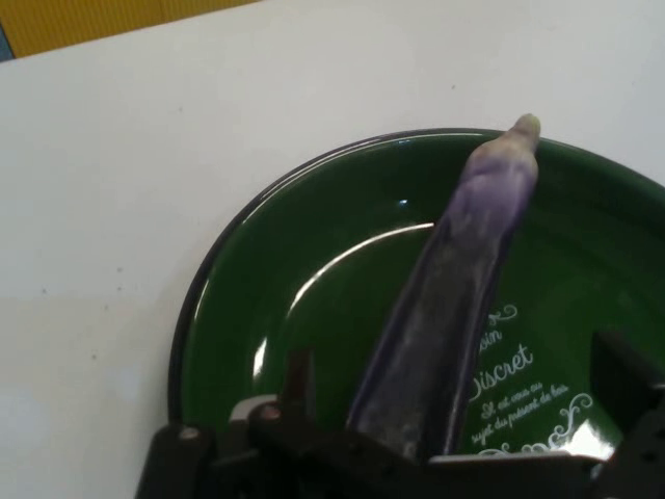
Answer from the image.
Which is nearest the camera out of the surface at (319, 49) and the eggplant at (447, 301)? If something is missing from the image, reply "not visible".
The eggplant at (447, 301).
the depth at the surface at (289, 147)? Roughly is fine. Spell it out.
Three hundred twenty-two millimetres.
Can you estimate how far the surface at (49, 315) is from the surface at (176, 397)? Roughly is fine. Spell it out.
Eighty-three millimetres.
